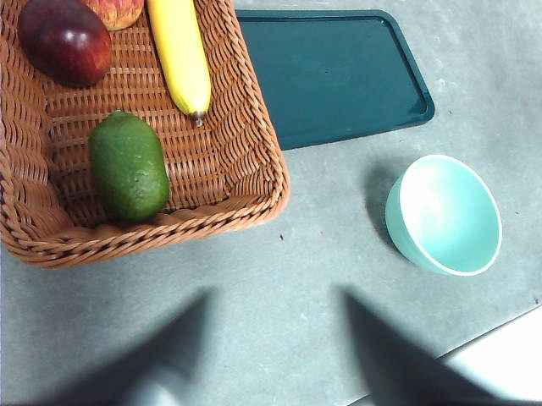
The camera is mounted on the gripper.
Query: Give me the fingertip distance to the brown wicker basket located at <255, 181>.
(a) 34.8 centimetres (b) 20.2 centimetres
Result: b
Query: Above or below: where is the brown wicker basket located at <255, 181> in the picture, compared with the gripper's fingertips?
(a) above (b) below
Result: a
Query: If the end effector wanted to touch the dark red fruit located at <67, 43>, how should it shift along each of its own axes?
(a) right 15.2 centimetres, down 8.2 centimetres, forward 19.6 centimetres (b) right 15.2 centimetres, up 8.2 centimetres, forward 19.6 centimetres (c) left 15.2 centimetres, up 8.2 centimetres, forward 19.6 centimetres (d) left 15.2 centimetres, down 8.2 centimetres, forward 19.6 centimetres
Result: c
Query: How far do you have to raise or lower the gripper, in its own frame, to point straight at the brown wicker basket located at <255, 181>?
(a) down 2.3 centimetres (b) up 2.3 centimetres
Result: a
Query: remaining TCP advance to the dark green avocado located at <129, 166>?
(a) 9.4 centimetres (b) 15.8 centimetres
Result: b
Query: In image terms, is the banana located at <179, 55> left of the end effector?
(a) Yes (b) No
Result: a
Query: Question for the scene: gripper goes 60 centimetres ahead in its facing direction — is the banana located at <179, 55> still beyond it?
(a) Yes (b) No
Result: b
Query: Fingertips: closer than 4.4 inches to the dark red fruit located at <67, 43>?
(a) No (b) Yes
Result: a
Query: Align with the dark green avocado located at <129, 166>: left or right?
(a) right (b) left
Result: b
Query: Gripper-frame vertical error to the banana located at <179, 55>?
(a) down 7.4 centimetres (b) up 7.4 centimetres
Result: b
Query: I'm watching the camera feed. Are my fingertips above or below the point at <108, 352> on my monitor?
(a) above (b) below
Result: a
